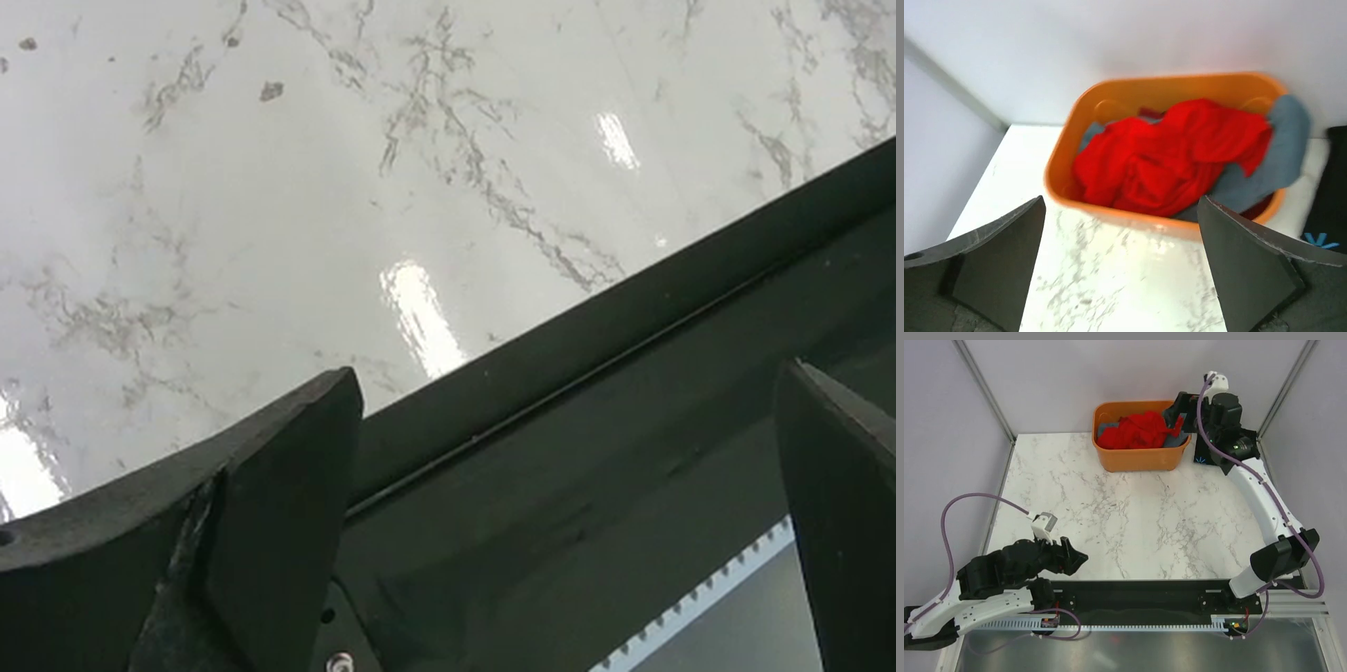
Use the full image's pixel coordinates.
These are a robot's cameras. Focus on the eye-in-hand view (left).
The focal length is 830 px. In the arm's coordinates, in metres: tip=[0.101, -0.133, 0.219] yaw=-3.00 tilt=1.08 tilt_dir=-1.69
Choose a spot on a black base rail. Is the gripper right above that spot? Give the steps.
Black base rail: at (730, 388)
Where the gripper would land: (344, 395)
Error right in the image ≈ 0.194 m
Error up in the image ≈ 0.005 m
Image right, in the arm's axes = (cos(yaw), sin(yaw)) = (cos(-3.00), sin(-3.00)) = (-0.990, -0.141)
Image up, in the arm's axes = (-sin(yaw), cos(yaw)) = (0.141, -0.990)
Move = error right * image right + error up * image up = 0.194 * (-0.990, -0.141) + 0.005 * (0.141, -0.990) = (-0.191, -0.032) m
New position = tip + move = (0.101, -0.133) + (-0.191, -0.032) = (-0.090, -0.165) m
Distance to move = sqrt((-0.191)^2 + (-0.032)^2) = 0.194 m
Lined up (within 0.02 m)? 0.194 >= 0.02, so no
